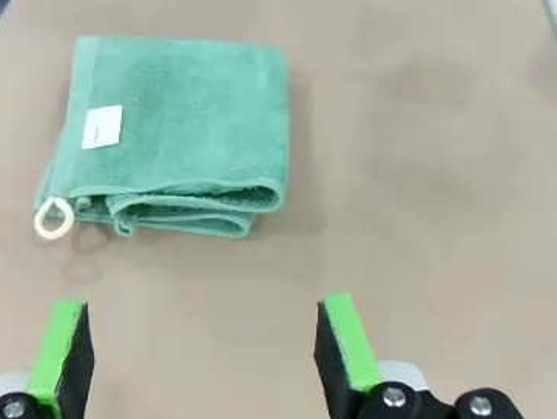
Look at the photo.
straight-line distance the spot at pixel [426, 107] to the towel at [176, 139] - 22.4 cm.
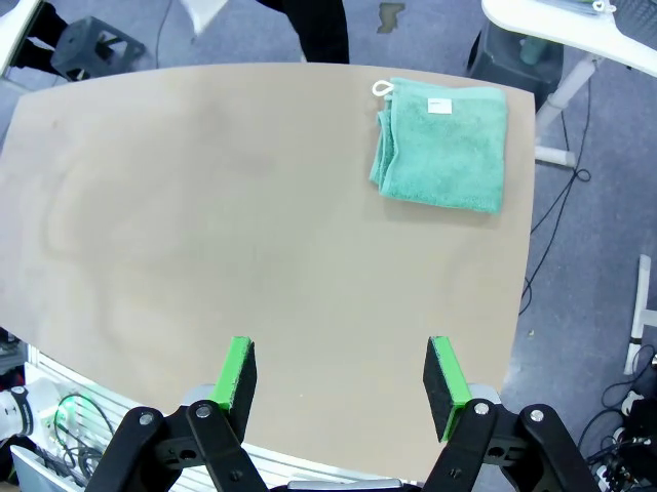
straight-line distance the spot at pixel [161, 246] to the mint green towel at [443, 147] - 45.0 cm.
